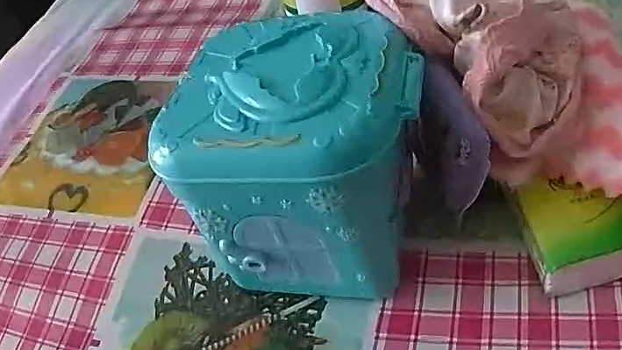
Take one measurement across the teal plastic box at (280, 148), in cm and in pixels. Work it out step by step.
Actual size: about 10.2 cm
Endpoints: (263, 289), (297, 17)
Size in pixels = sqrt((297 - 263)^2 + (289 - 17)^2) = 274 px
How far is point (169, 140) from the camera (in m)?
0.157
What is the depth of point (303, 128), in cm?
14.7
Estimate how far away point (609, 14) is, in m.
0.300
